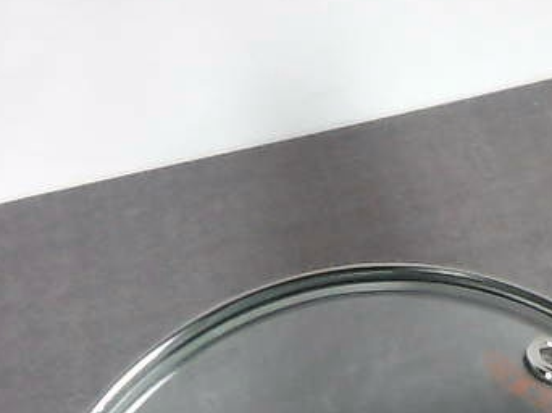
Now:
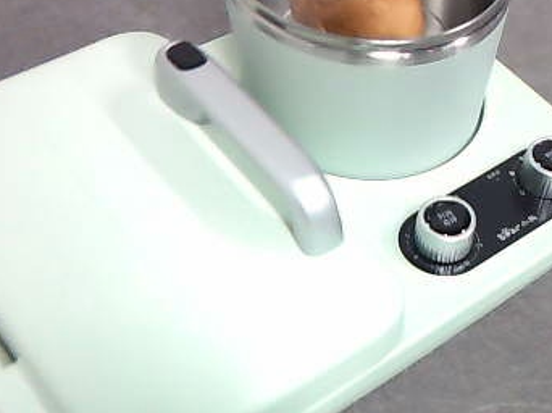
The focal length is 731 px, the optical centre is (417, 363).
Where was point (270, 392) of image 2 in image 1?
out of view
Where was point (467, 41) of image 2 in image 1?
out of view
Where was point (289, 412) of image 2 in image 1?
out of view
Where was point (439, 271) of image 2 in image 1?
out of view
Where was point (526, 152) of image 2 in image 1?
out of view
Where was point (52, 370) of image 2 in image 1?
out of view
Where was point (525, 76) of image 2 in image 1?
out of view
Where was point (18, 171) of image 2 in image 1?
out of view
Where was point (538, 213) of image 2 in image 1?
out of view
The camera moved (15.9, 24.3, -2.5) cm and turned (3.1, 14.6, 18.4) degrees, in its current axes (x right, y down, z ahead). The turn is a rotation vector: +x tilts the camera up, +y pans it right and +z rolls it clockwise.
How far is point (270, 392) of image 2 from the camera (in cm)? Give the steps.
In image 1: out of view, so can't triangulate
Depth by eye ≈ 32.7 cm
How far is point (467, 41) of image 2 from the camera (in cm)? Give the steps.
In image 1: out of view, so can't triangulate
Depth by eye ≈ 37.4 cm
